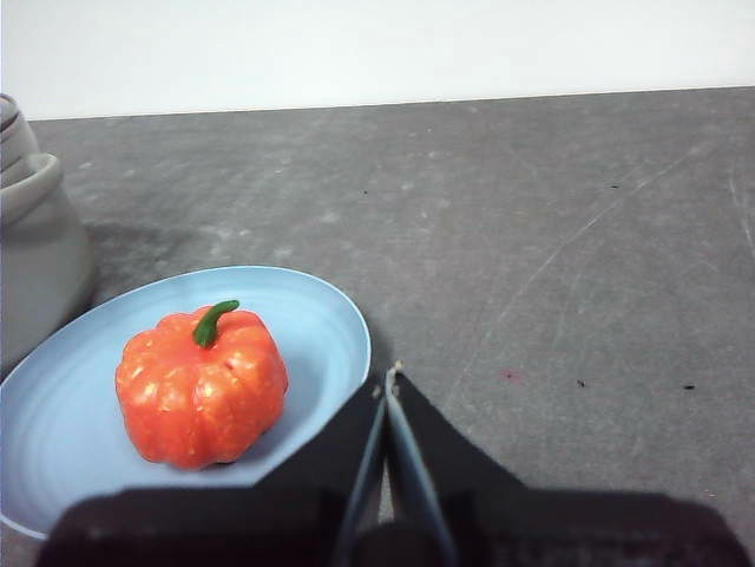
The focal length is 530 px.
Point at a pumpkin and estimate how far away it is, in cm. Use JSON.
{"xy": [202, 388], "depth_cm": 23.0}
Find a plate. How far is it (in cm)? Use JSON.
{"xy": [313, 320], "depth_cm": 33.8}
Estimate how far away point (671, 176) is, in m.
0.471
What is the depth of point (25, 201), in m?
0.267
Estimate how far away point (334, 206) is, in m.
0.492
